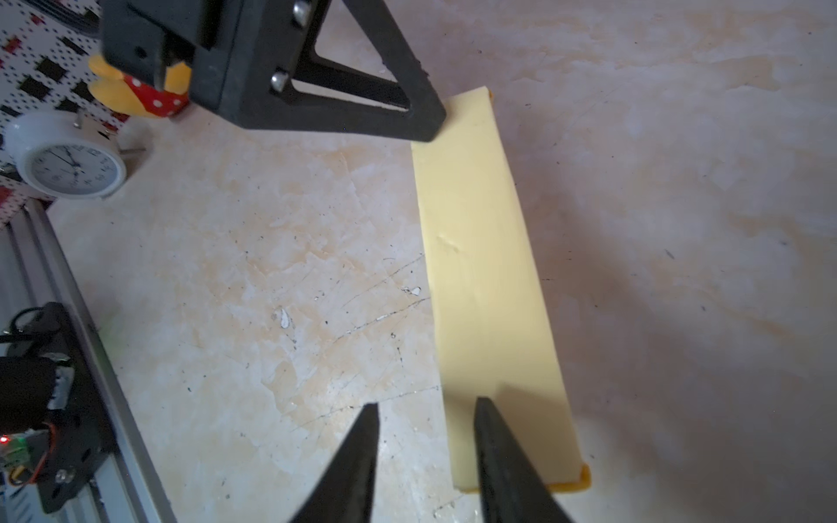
- How far do you have to raise or lower the gripper, in its own frame, to point straight at the paper box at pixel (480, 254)? Answer in a sentence.
- The up/down move of the end effector in its own frame that lines it up with the paper box is 0.04 metres up.
- With 0.1 metres more along my pointing direction, would I still be short of the paper box? Yes or no?
- No.
- How far should you strafe to line up with the paper box? Answer in a sentence.
- The lateral offset of the paper box from the gripper fingertips is 0.02 metres right.
